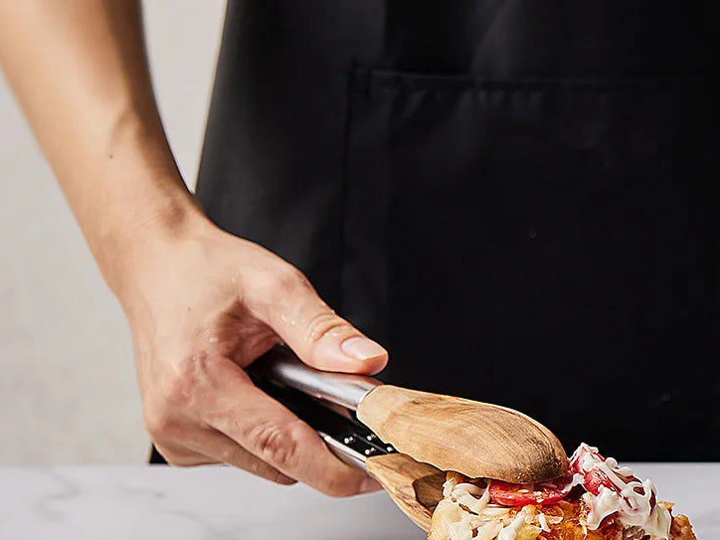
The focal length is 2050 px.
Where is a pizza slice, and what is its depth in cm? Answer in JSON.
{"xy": [548, 534], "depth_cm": 87.8}
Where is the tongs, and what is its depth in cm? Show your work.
Position in the image: (411, 433)
Edge pixels: (253, 376), (560, 474)
Apparent span = √((560 - 253)² + (474 - 376)²) = 322 px
True span ≈ 14.9 cm
Distance from the camera = focal length × true span / apparent span = 2050 × 14.9 / 322 = 94.9 cm
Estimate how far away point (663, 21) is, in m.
1.365
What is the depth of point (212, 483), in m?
1.252
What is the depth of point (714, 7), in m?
1.371
